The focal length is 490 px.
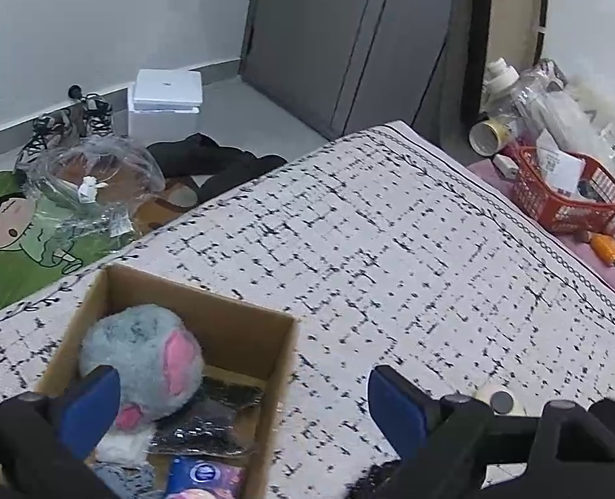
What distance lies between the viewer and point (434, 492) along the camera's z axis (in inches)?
2.64

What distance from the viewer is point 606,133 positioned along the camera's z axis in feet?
2.870

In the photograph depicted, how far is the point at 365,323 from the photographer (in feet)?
1.542

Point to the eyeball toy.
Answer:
(503,401)

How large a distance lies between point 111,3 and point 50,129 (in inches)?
15.25

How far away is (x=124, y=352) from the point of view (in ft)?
0.983

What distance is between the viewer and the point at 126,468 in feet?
0.984

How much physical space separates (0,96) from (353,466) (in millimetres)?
1221

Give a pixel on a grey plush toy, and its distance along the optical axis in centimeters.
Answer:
[143, 357], 29.8 centimeters

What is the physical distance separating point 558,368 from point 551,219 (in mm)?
255

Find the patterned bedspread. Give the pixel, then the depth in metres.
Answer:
(413, 241), 0.555 metres

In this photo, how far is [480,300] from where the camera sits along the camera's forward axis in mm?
518

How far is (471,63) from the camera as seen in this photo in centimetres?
75.2

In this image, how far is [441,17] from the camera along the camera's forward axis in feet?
3.554

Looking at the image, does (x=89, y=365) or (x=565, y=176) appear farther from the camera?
(x=565, y=176)

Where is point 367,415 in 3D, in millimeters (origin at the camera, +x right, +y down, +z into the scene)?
(54, 142, 397)

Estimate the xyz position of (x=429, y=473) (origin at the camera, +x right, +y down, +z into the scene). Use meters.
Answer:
(0.021, 0.037, 0.072)

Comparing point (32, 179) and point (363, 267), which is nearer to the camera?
point (363, 267)

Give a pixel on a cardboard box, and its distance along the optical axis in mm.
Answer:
(238,340), 365 mm

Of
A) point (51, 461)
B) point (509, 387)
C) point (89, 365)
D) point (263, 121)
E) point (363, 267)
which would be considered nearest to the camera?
point (51, 461)

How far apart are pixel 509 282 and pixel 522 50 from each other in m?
0.599
